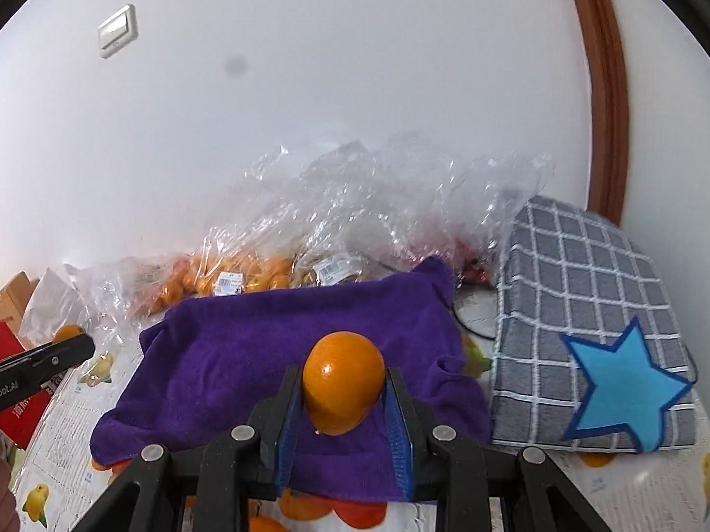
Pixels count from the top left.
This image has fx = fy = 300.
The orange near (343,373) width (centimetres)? 2.9
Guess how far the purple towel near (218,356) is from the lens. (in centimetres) 33.2
